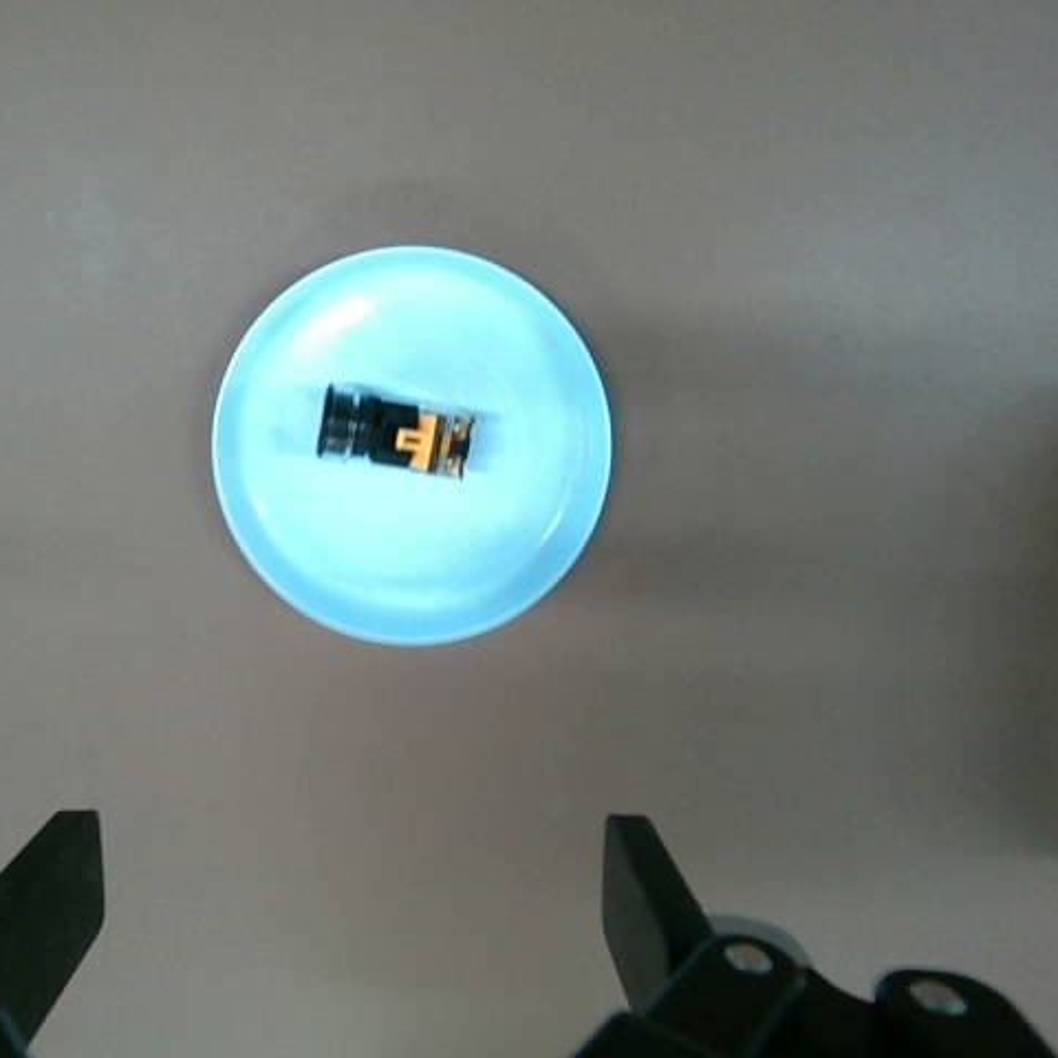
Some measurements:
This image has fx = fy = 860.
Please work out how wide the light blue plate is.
About 18.5 centimetres, judging by the image.

